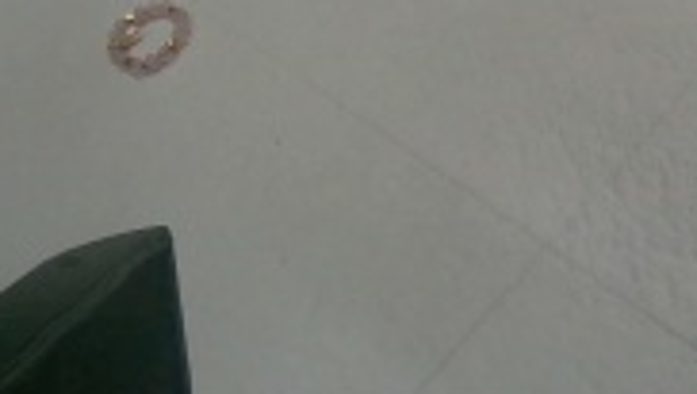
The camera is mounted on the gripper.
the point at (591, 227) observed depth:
196 millimetres
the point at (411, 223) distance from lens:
214 millimetres
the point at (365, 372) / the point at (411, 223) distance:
40 millimetres
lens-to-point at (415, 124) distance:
230 millimetres
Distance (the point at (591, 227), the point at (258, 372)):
88 millimetres
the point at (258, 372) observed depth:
206 millimetres
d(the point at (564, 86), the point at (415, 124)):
42 millimetres
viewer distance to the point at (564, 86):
220 millimetres
